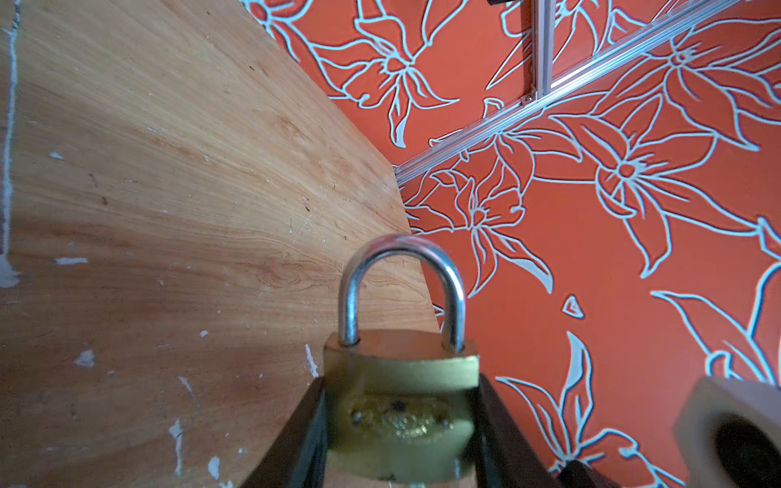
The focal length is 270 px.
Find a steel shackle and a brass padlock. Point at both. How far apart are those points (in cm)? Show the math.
Steel shackle: pixel (391, 245), depth ~ 8.6 cm
Brass padlock: pixel (378, 421), depth ~ 7.9 cm
Offset across the image ~ 4.8 cm
Depth offset = 8.6 - 7.9 = 0.7 cm
Straight-line distance = sqrt(offset across the image**2 + depth offset**2) = sqrt(4.8**2 + 0.7**2) = 4.9 cm
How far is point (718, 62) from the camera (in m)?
0.533
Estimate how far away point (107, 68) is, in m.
0.173
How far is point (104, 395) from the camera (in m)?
0.121
